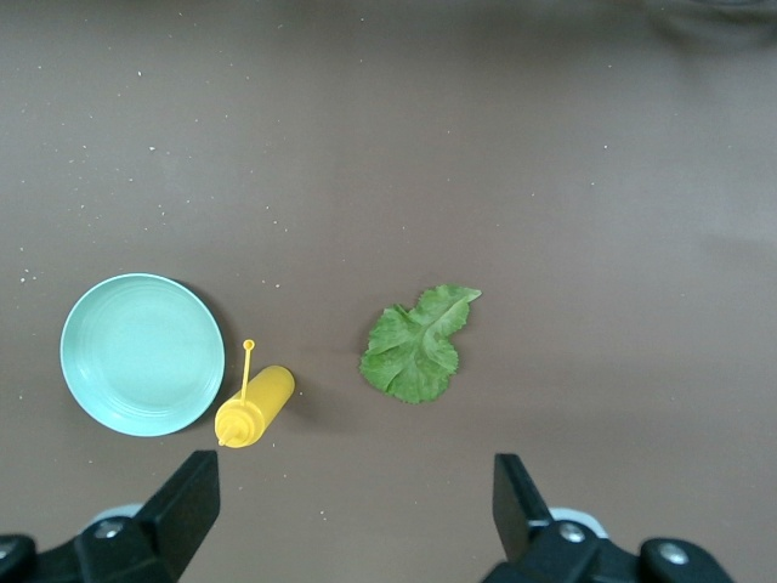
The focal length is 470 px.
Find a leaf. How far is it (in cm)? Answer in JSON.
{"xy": [410, 358], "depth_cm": 57.4}
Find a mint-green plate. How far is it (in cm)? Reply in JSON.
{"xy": [141, 349], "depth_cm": 57.8}
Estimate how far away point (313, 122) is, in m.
0.559
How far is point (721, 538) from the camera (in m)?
0.596
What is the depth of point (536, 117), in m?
0.557
